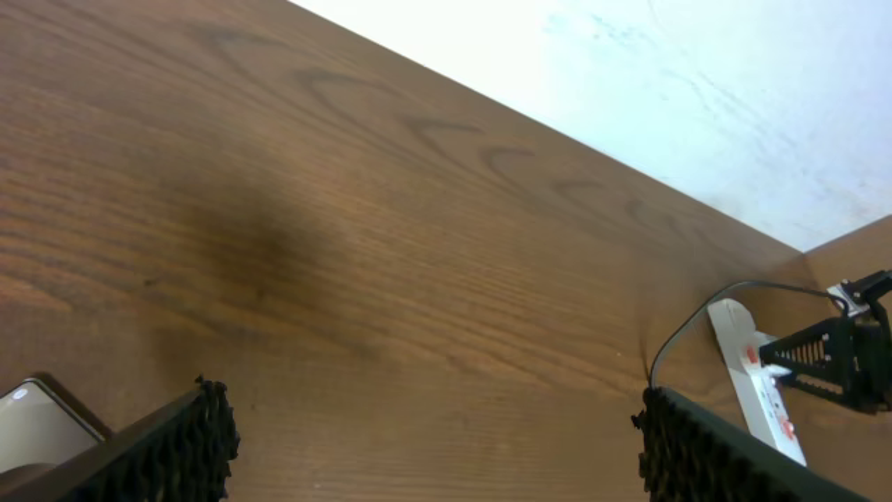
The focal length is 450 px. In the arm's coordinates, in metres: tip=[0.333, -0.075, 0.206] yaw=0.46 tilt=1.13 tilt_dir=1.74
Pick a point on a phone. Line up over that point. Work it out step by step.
Phone: pixel (48, 434)
Spot straight below the gripper: (242, 498)
Gap right in the picture ≈ -0.094 m
Gap up in the picture ≈ 0.021 m
Picture right, in the arm's axes = (cos(yaw), sin(yaw)) = (cos(0.46), sin(0.46)) = (0.896, 0.444)
Picture up, in the arm's axes = (-sin(yaw), cos(yaw)) = (-0.444, 0.896)
Move = gap right × picture right + gap up × picture up = -0.094 × (0.896, 0.444) + 0.021 × (-0.444, 0.896) = (-0.094, -0.023) m
New position = tip + move = (0.333, -0.075) + (-0.094, -0.023) = (0.239, -0.098) m
Distance to move = √((-0.094)² + (-0.023)²) = 0.097 m
Lined up to begin with (within 0.02 m)? 0.097 ≥ 0.02, so no
